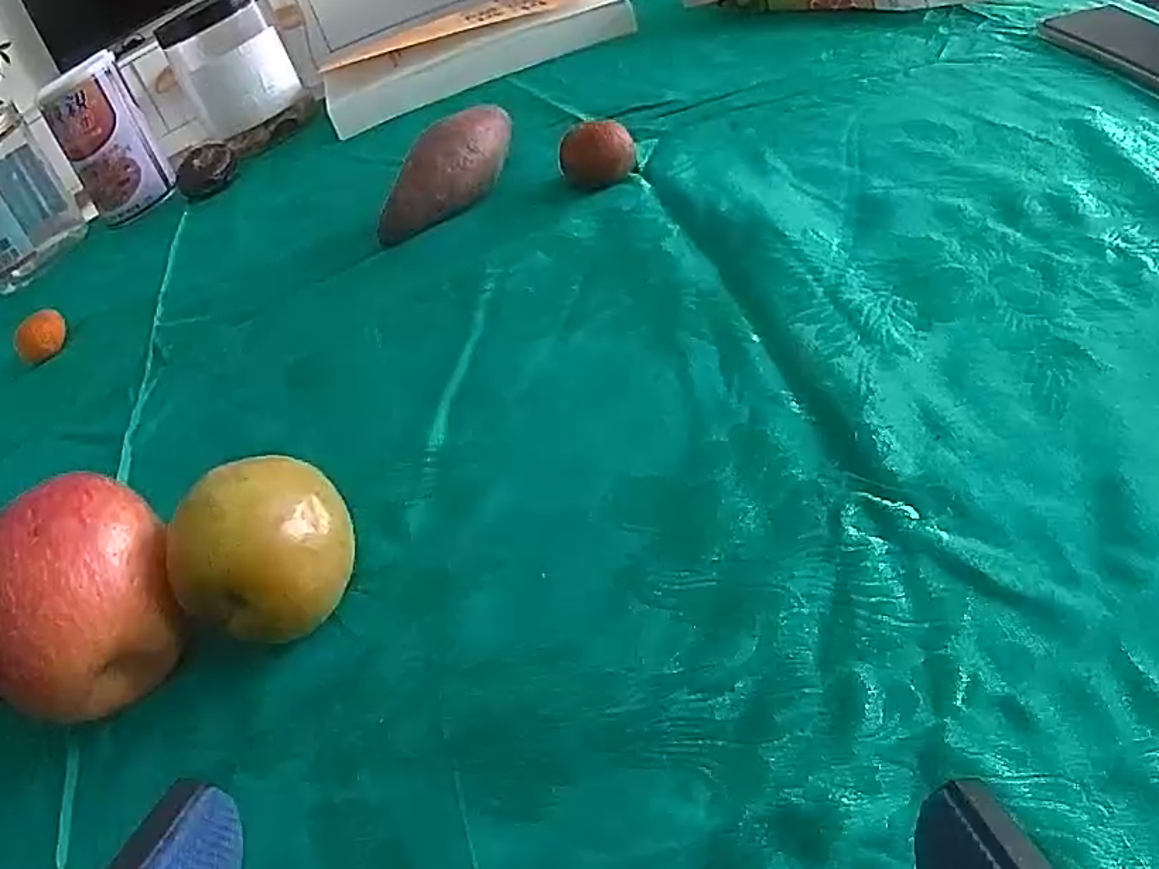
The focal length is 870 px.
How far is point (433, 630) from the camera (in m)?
0.219
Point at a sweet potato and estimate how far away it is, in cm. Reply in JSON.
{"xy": [443, 174], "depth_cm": 35.8}
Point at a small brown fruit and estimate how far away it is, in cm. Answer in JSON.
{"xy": [598, 154], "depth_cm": 34.2}
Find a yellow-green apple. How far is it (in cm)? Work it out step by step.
Pixel: (265, 547)
Edges: (260, 455), (260, 643)
Span in pixels = 643 − 455 = 188 px
Actual span ≈ 4.8 cm
Depth = focal length × actual span ÷ span in pixels = 870 × 4.8 ÷ 188 = 22.2 cm
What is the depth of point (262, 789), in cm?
20.1
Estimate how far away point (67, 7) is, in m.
2.113
